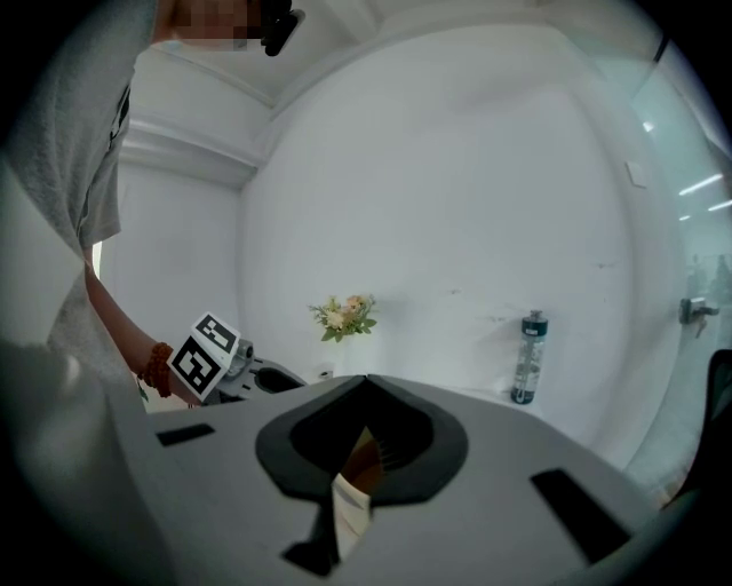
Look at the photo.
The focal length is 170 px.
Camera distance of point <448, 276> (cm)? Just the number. 48.3
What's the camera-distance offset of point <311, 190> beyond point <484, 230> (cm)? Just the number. 32.4
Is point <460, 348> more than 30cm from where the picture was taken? Yes
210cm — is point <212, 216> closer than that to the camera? Yes
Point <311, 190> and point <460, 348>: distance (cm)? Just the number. 90.6
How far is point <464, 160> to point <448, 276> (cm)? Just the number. 37.9
